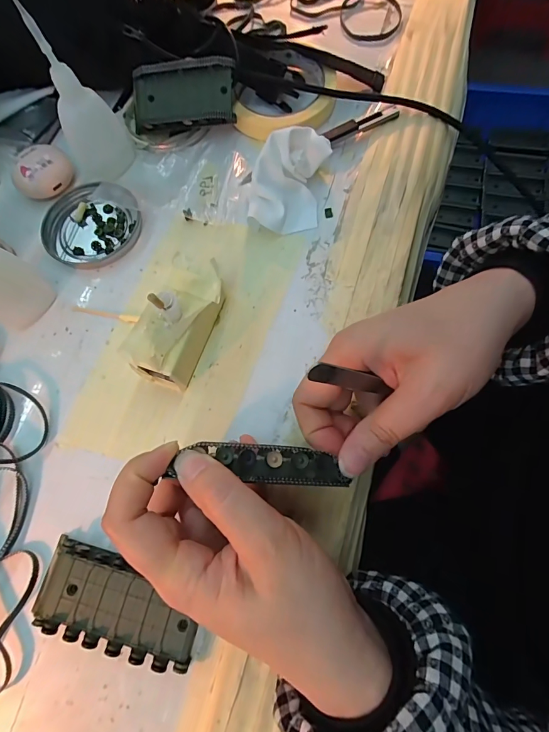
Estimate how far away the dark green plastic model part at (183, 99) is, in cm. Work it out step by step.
Edges: (133, 99), (233, 87)
Real span ≈ 8.4 cm
Apparent span = √((233 - 133)² + (99 - 87)²) = 101 px
Focal length ≈ 380 px
Depth = focal length · real span / apparent span = 380 · 8.4 / 101 = 31.6 cm
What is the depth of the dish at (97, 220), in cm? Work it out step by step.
Edges: (41, 225), (142, 225)
Real span ≈ 8.2 cm
Apparent span = 142 - 41 = 101 px
Depth = focal length · real span / apparent span = 380 · 8.2 / 101 = 30.9 cm
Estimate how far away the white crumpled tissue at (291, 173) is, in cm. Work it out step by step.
Edges: (300, 126), (279, 234)
Real span ≈ 8.4 cm
Apparent span = √((300 - 279)² + (234 - 126)²) = 110 px
Depth = focal length · real span / apparent span = 380 · 8.4 / 110 = 29.0 cm
